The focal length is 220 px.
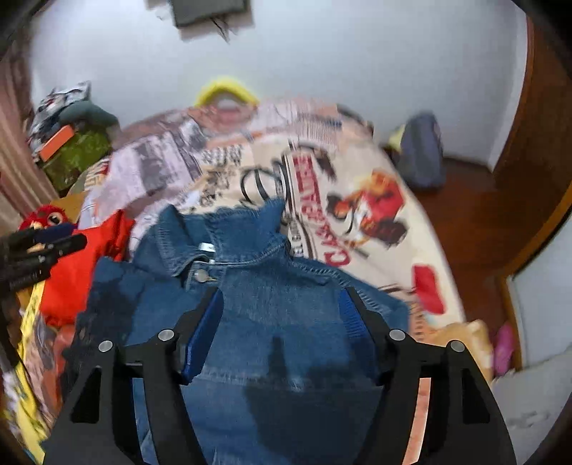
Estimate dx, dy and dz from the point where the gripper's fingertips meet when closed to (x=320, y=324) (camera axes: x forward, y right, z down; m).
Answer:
(0.108, 0.047, 0.064)

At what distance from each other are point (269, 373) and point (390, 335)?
0.17 m

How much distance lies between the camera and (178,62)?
2.839ft

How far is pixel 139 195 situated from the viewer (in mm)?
419

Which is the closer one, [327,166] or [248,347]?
[248,347]

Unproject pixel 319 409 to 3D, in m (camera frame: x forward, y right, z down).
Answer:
(0.165, 0.039, 0.168)

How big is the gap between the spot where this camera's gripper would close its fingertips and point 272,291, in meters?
0.12

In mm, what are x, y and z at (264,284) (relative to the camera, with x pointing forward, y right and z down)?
(252, -17, 55)

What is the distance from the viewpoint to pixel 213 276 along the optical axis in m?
0.26

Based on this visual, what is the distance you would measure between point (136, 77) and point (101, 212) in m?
1.14

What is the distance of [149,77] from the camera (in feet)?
2.98

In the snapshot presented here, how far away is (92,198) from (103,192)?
6.9 cm

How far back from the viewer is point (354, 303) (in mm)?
94

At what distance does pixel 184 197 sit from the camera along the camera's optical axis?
1.419ft

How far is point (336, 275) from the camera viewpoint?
26.3cm

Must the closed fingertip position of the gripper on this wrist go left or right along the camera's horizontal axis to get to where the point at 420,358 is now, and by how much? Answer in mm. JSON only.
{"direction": "right", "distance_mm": 50}

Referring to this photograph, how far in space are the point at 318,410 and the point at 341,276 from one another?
163mm

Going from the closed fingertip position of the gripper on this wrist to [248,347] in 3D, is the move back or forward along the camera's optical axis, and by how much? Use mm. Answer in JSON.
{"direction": "forward", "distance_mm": 92}

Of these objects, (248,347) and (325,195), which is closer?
(248,347)

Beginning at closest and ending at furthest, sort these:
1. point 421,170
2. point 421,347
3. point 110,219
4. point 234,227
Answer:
point 421,347
point 234,227
point 110,219
point 421,170

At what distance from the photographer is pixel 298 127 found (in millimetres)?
445

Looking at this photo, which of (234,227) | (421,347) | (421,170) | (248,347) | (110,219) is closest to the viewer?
(421,347)

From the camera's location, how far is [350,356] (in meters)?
0.20

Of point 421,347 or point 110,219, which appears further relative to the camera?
point 110,219

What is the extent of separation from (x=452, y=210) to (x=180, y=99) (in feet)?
5.75

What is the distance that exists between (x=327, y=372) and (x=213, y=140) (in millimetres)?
536

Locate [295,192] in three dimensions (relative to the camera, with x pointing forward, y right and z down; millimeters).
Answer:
(383, 29, -79)
